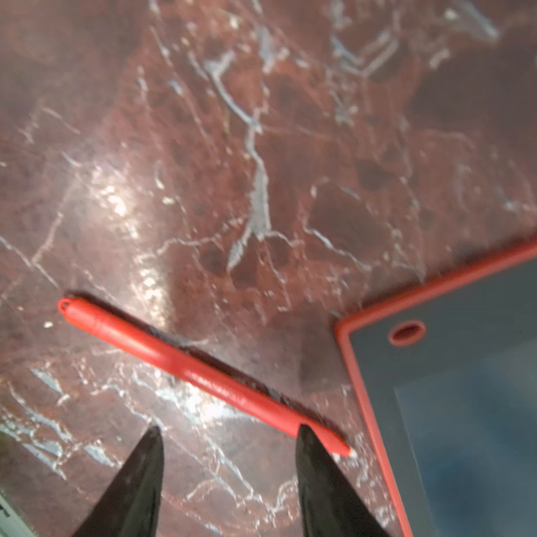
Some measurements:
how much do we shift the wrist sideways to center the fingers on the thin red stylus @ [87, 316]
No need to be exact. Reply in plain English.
For the thin red stylus @ [87, 316]: 45 mm left.
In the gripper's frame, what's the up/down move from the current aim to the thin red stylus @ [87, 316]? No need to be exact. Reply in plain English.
It's 32 mm up.
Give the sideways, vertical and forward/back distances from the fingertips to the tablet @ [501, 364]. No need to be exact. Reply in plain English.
Shift 91 mm right, 16 mm up and 13 mm forward.
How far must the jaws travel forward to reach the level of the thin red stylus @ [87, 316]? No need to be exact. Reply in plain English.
Roughly 16 mm ahead of the tips.
